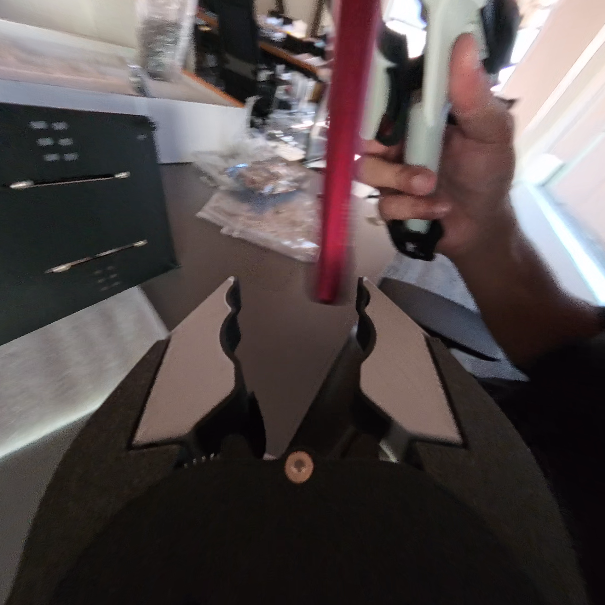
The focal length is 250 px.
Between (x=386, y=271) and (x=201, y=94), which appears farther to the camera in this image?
(x=201, y=94)

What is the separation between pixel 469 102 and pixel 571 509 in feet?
0.855

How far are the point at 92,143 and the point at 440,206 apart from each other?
241 millimetres

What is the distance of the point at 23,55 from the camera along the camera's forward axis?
0.352 m

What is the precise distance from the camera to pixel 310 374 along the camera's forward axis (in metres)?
0.229

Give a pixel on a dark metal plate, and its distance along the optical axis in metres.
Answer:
(75, 209), 0.172 metres

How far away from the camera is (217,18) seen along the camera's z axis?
1.765 meters

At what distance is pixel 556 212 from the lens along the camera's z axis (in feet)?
9.439

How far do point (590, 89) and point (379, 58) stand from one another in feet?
19.320

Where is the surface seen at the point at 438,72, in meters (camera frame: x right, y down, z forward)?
(0.066, -0.112, 0.123)

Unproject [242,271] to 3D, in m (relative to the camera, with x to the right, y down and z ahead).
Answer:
(-0.069, -0.036, 0.292)

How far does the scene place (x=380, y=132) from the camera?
18.2 cm

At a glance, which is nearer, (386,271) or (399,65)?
(399,65)

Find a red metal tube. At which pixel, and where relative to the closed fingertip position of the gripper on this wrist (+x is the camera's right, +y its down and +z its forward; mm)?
(343, 147), offset (19, -55, -39)

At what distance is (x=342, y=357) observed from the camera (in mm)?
251

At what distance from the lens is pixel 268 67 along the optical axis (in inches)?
87.94

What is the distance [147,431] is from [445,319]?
0.396 m

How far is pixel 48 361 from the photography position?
17.4 cm

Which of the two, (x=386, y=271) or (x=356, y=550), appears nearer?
(x=356, y=550)
